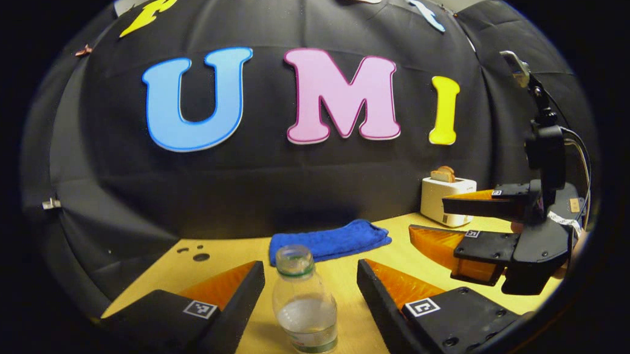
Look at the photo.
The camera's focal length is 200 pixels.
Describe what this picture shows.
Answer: A fisheye view shows a gripper's orange and black fingers around a clear bottle on a light wooden table, with a blue cloth, a white toaster holding bread, another gripper on the right, and colorful letters on a black backdrop.
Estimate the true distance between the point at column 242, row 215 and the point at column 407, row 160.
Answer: 568 mm.
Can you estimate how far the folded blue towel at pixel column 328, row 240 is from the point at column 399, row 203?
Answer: 322 mm.
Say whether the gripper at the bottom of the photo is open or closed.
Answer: The gripper is open, with a gap between its two fingers.
